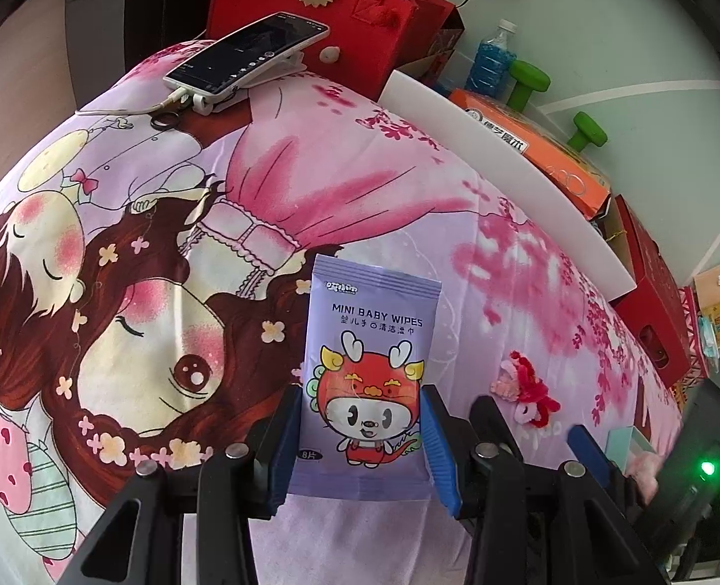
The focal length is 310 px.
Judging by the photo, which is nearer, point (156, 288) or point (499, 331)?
point (156, 288)

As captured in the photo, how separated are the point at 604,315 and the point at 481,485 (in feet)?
1.096

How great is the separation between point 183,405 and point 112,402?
0.039 metres

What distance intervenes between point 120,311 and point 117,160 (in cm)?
10.6

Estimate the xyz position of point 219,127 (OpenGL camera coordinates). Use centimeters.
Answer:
(-10.5, 12.7, -19.3)

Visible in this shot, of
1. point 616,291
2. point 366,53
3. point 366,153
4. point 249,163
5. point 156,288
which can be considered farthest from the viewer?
point 616,291

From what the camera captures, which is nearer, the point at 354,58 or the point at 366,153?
the point at 366,153

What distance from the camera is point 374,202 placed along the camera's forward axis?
0.687 ft

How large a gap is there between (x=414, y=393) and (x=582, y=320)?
247mm

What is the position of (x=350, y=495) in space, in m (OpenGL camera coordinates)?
(-0.003, -0.076, -0.098)

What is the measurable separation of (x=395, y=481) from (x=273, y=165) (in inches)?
7.82

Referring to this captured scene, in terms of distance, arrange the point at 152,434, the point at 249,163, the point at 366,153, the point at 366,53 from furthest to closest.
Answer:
the point at 366,53
the point at 366,153
the point at 249,163
the point at 152,434

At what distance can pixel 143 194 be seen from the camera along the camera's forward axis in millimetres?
145

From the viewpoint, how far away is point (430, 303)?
13.8 cm

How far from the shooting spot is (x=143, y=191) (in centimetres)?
14.5

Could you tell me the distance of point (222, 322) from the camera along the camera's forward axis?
141 millimetres

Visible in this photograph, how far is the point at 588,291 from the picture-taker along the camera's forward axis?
283 millimetres

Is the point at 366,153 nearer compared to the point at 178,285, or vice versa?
the point at 178,285

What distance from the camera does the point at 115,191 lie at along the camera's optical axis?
13.6cm

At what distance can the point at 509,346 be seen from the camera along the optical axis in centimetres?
20.1

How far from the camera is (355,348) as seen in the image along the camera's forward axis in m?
0.119

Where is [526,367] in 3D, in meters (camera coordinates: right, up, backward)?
(0.108, -0.046, -0.173)

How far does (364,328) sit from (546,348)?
179 mm
